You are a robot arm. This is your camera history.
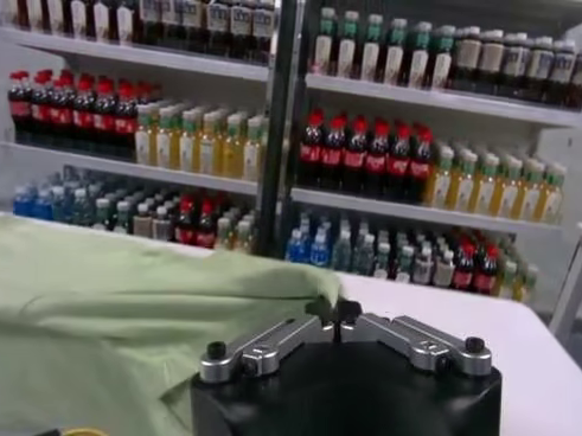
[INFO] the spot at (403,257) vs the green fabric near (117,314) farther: The spot at (403,257).
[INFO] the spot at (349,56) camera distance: 1.19 meters.
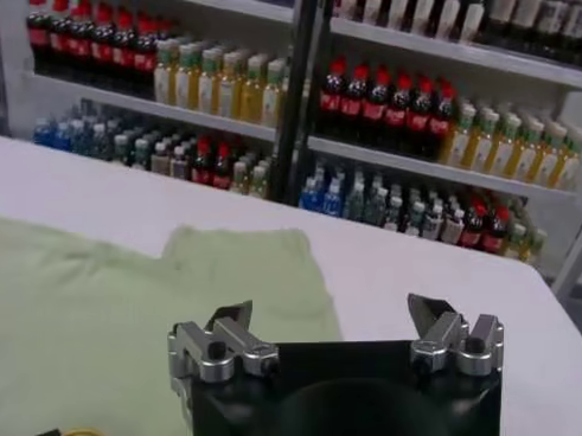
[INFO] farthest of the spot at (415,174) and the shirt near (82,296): The spot at (415,174).
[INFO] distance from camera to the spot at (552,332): 0.43 meters.
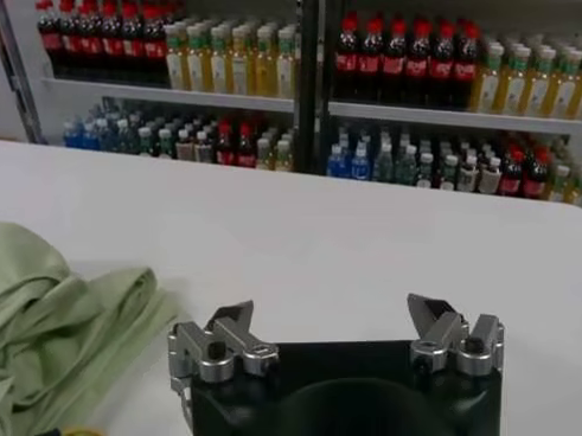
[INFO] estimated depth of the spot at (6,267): 0.30 meters.
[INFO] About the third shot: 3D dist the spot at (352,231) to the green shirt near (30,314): 0.31 meters.
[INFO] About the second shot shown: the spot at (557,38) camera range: 1.08 meters.
